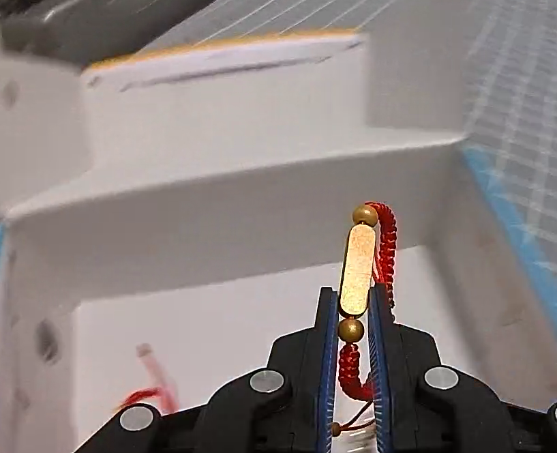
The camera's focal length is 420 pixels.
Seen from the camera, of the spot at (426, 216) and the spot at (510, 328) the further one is the spot at (426, 216).
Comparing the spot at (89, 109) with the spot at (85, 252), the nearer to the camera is the spot at (85, 252).
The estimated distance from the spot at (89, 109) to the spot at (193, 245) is 10 inches.
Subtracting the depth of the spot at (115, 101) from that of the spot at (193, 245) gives -6 inches.
